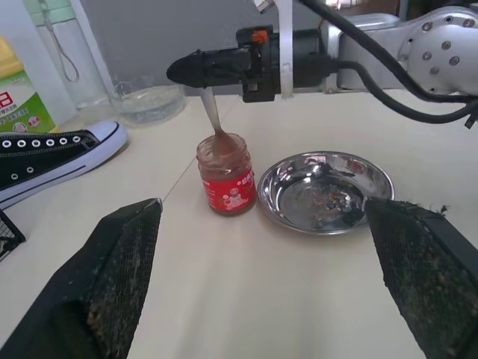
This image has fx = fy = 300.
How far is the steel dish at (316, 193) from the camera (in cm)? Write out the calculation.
True span ~ 14.4 cm
Endpoints: (257, 193), (394, 193)
Span in pixels = 394 - 257 = 137 px
Distance = focal length * true span / span in pixels = 300 * 14.4 / 137 = 31.5 cm
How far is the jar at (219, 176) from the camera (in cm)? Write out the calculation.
True span ~ 5.7 cm
Endpoints: (202, 180), (252, 170)
Span in pixels = sqrt((252 - 202)**2 + (180 - 170)**2) = 51 px
Distance = focal length * true span / span in pixels = 300 * 5.7 / 51 = 33.5 cm
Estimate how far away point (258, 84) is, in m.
0.24
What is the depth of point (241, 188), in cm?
33.2
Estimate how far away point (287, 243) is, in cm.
30.3
